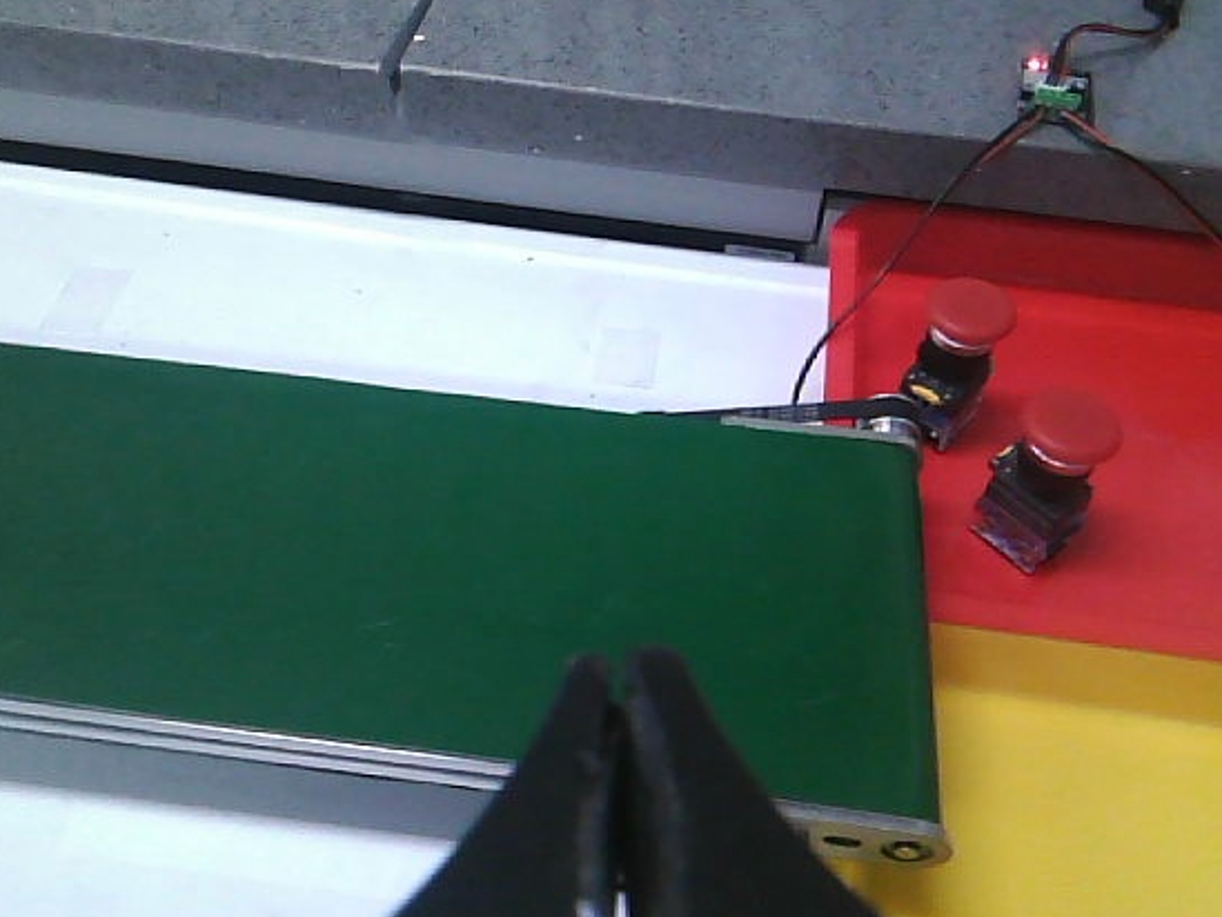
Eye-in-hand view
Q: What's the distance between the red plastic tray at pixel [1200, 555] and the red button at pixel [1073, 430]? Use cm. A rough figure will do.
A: 11 cm.
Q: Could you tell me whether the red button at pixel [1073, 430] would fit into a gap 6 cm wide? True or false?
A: True.
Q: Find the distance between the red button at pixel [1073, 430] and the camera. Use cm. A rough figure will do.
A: 42 cm.
